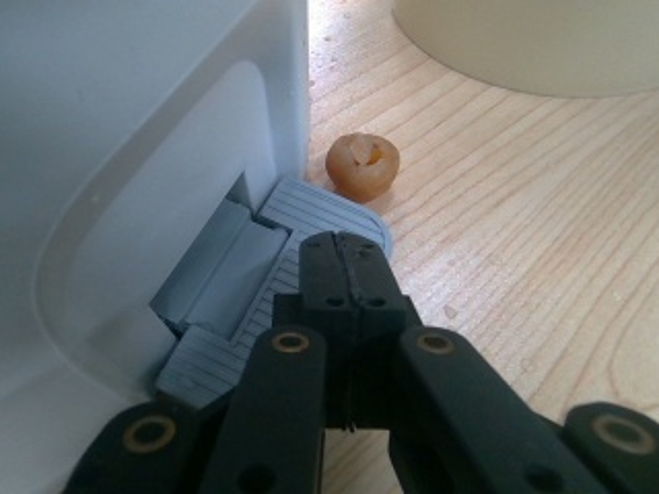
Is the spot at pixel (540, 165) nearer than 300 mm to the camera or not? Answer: Yes.
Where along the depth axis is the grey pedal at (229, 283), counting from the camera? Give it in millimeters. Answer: 108 mm.
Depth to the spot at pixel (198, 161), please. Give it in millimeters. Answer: 87 mm.
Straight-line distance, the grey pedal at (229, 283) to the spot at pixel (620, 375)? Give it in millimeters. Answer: 99 mm.
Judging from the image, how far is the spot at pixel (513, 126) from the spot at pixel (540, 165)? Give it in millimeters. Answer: 19 mm.
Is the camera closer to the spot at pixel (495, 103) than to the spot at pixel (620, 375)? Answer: No.
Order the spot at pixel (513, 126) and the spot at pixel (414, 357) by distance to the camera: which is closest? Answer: The spot at pixel (414, 357).
